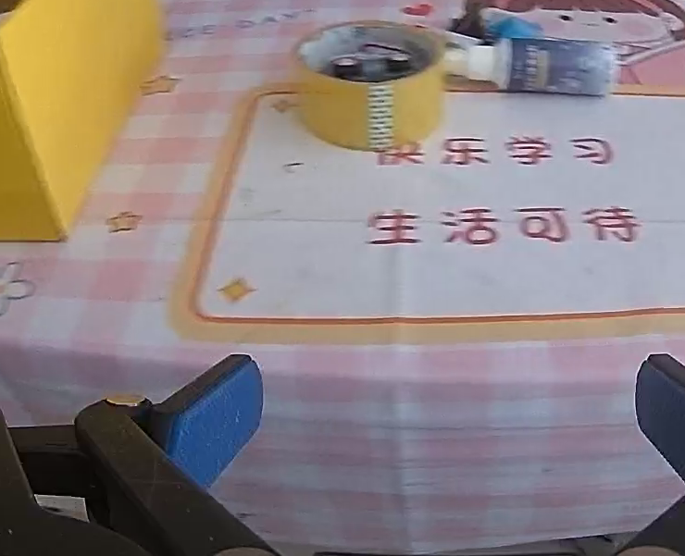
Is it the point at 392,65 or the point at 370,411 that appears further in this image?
the point at 392,65

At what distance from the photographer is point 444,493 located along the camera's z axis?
13.09 inches

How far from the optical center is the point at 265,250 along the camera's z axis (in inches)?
13.01

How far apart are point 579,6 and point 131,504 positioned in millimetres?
549

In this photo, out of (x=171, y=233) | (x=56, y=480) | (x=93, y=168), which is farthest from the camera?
(x=93, y=168)

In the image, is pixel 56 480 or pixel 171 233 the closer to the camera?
pixel 56 480

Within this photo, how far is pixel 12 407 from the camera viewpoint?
1.089 feet

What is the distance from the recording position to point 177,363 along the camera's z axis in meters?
0.288

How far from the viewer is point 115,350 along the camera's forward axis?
292 mm

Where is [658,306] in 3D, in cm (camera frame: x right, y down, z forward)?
(14.1, 1.5, 28.8)

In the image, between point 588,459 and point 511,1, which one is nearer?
point 588,459

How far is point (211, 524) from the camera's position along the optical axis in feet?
0.223

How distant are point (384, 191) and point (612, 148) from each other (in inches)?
5.35

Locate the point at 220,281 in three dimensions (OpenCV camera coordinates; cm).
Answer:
(-5.7, 0.2, 31.8)

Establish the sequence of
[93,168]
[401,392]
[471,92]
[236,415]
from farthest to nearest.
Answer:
[471,92] > [93,168] > [401,392] > [236,415]

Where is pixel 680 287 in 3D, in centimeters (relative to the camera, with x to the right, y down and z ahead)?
(15.6, 0.7, 29.5)

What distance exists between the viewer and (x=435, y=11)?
510 mm

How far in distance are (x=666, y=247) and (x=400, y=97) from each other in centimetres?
16.0

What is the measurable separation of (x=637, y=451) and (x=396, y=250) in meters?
0.148

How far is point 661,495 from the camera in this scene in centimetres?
32.2

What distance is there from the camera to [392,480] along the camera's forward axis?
0.327m

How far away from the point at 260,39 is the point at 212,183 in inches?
6.90

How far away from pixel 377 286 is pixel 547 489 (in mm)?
133
